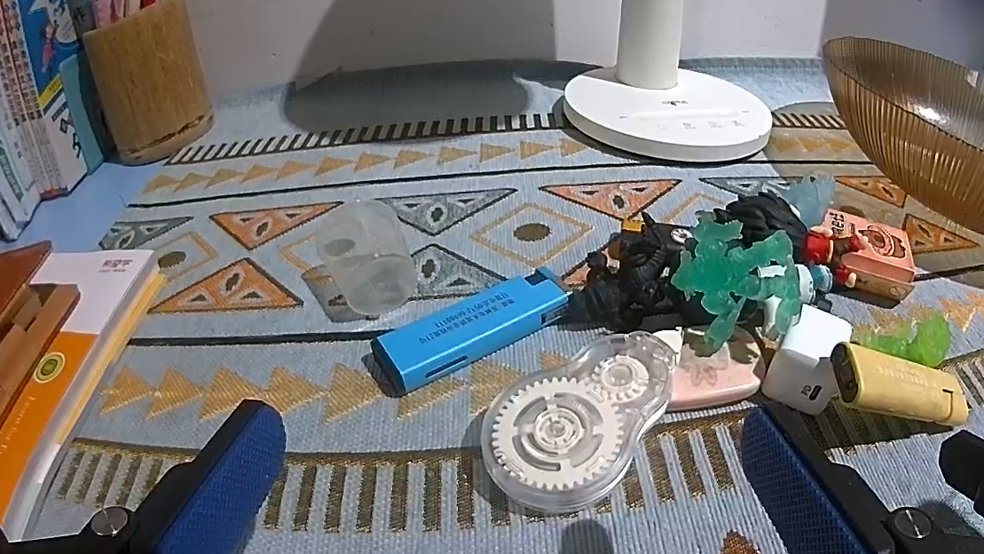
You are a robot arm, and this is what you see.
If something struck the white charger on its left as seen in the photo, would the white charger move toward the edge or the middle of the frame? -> the edge
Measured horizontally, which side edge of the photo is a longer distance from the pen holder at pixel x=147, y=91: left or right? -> right
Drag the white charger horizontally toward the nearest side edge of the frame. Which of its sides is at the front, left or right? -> right
